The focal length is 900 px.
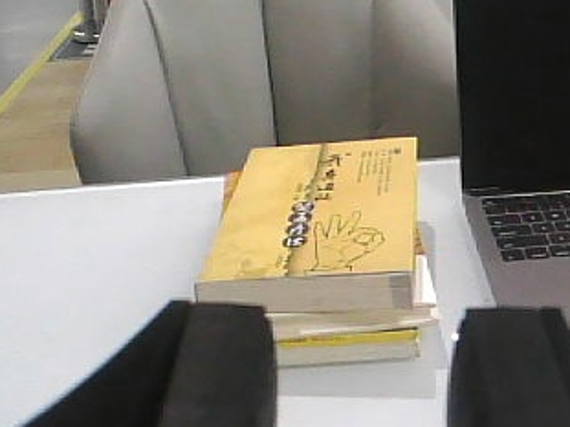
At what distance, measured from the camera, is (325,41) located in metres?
1.107

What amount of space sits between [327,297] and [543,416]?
50.7 cm

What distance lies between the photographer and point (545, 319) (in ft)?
0.361

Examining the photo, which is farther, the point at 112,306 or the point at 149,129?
the point at 149,129

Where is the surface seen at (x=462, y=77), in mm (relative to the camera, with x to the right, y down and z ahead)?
(151, -115, 751)

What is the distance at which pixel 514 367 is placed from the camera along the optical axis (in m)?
0.099

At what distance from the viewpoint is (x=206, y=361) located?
0.344ft

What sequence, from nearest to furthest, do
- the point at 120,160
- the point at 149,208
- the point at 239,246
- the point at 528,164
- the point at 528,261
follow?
the point at 239,246 < the point at 528,261 < the point at 528,164 < the point at 149,208 < the point at 120,160

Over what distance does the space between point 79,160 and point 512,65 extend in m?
0.514

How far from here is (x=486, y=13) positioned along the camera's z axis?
0.731 m

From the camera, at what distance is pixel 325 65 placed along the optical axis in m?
1.117

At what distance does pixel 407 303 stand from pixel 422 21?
556 mm

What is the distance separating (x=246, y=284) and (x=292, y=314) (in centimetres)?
3.7

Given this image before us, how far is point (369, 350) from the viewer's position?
1.990 feet

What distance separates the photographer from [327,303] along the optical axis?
599 mm

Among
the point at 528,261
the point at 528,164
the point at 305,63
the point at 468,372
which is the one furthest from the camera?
the point at 305,63

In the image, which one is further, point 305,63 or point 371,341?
point 305,63

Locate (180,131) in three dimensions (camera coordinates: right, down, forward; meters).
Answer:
(-0.128, -0.102, 1.114)

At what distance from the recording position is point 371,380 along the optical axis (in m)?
0.594

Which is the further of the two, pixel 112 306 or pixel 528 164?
pixel 528 164

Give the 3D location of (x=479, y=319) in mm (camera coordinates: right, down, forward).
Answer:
(24, 13, 109)

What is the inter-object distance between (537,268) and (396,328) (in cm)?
13.5

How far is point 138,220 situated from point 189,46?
1.146 feet
